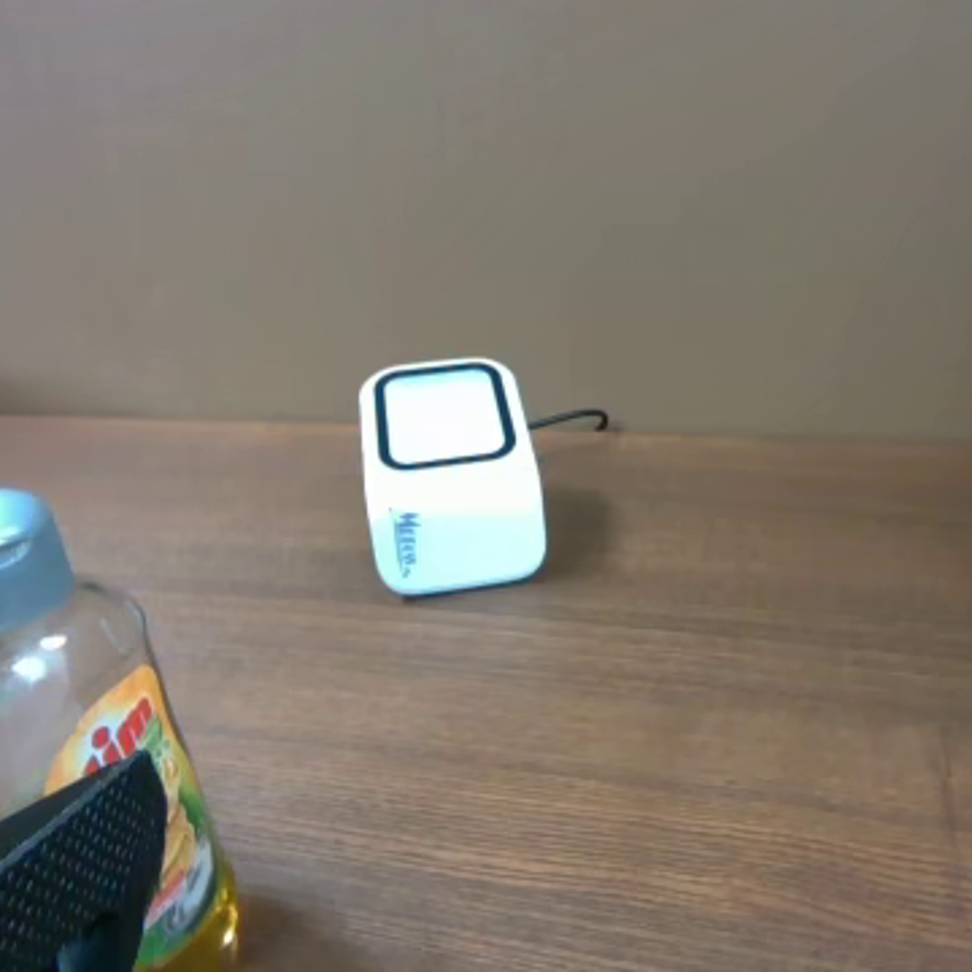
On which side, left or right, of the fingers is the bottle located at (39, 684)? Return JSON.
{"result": "left"}
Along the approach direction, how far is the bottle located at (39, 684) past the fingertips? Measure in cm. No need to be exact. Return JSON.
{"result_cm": 10}
